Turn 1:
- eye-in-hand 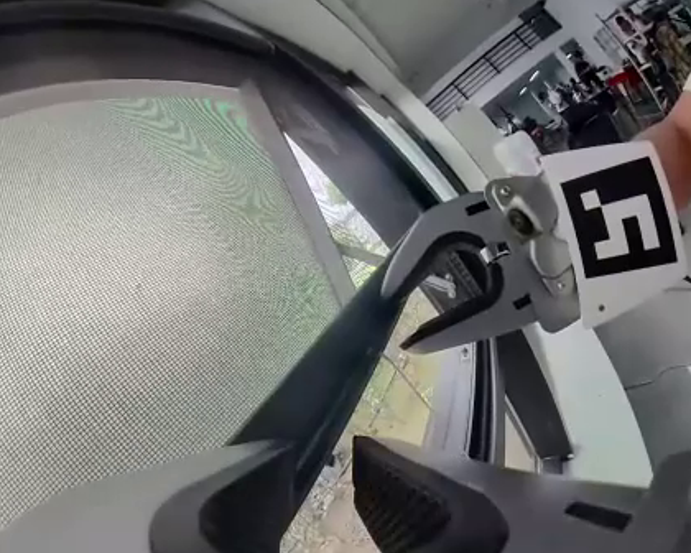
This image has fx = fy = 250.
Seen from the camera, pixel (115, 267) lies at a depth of 24.7 cm.
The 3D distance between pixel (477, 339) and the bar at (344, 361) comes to 10.1 cm.
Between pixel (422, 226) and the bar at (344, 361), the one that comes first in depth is the bar at (344, 361).
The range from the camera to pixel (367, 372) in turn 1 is 13.4 cm.
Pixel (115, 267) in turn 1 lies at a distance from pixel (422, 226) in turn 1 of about 35.3 cm.
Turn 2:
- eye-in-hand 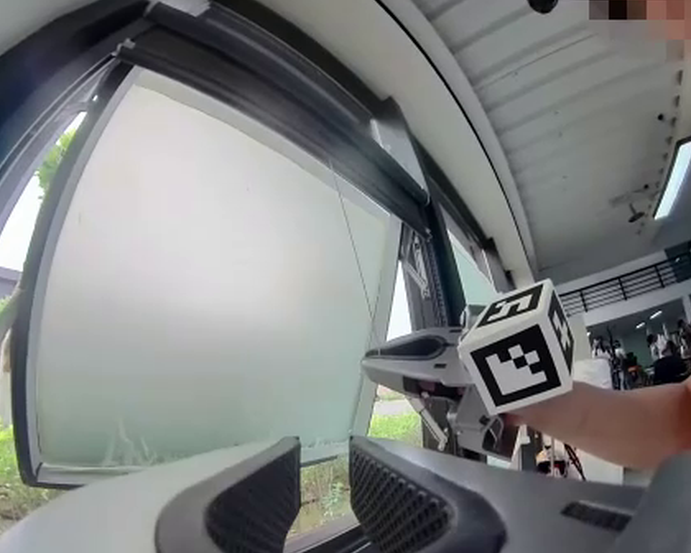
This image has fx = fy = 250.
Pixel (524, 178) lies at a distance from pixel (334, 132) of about 219.2 cm.
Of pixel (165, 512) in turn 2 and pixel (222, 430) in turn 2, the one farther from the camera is pixel (222, 430) in turn 2.
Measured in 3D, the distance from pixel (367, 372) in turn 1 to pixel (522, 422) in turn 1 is 81.9 cm.
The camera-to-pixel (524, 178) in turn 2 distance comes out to 194.8 cm.
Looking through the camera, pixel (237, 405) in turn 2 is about 43.5 cm away.
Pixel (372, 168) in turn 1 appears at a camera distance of 51.6 cm.
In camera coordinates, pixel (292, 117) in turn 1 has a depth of 54.3 cm.
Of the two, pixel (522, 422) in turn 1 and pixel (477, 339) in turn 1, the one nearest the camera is pixel (477, 339) in turn 1.
